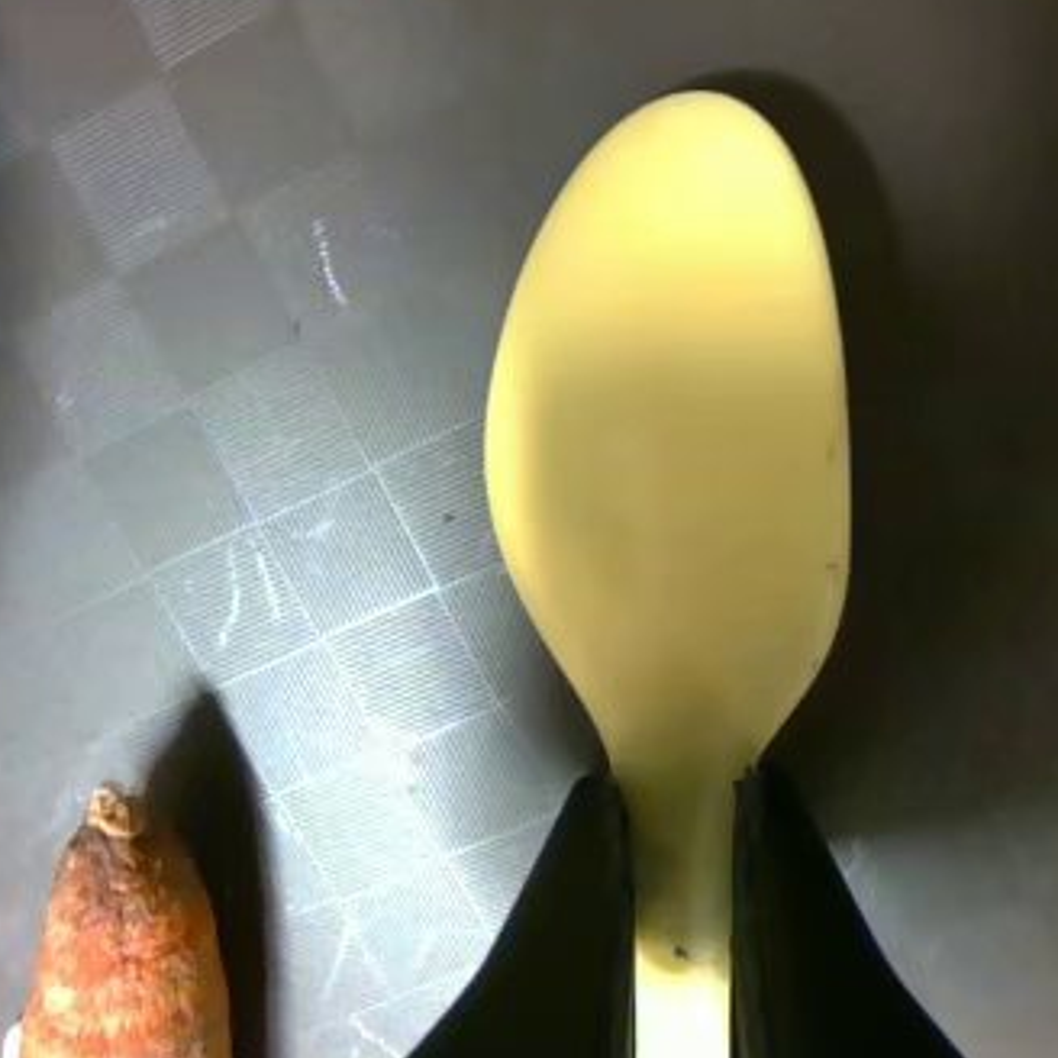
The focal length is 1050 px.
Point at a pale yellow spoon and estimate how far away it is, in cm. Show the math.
Location: (666, 433)
Edges: (514, 578), (843, 578)
Size in pixels = 843 − 514 = 329 px
True size ≈ 2.9 cm
Distance = focal length × true size / size in pixels = 1050 × 2.9 / 329 = 9.3 cm
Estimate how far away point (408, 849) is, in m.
0.104
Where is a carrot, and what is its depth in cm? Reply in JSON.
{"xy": [130, 982], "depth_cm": 9.3}
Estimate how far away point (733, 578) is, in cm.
9.1
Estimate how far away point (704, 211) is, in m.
0.085
